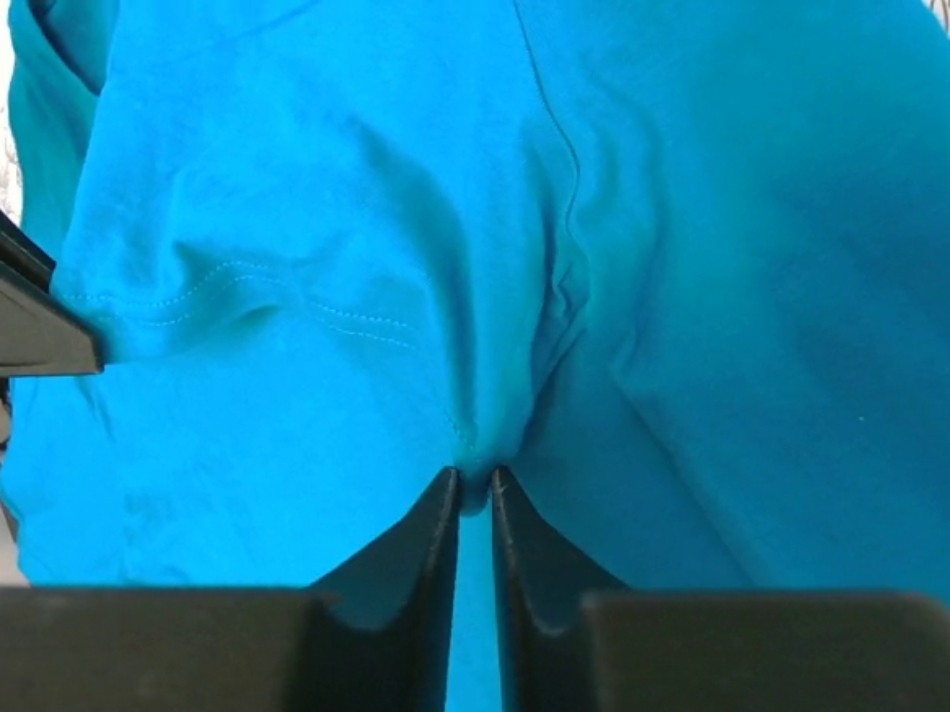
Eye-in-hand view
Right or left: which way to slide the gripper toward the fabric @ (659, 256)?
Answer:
right
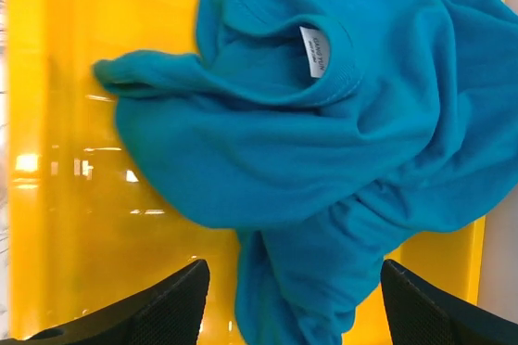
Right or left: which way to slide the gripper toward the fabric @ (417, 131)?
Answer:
right
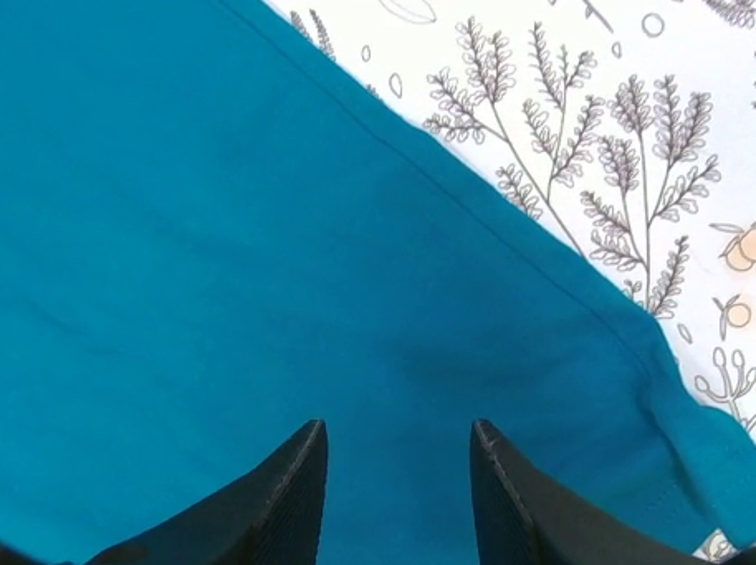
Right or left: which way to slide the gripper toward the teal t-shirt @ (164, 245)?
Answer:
left
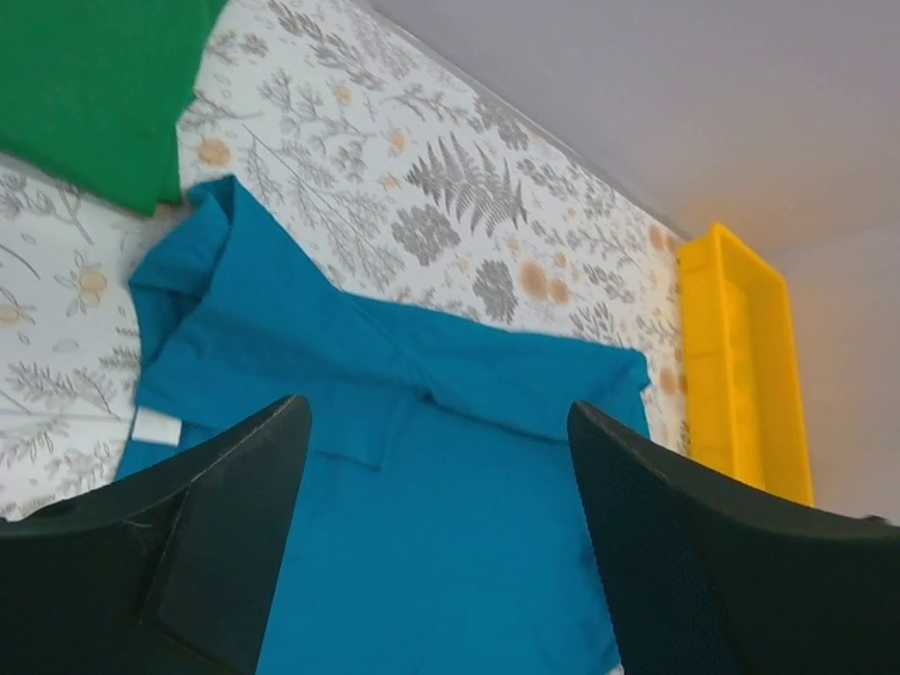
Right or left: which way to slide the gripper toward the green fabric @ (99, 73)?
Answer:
left
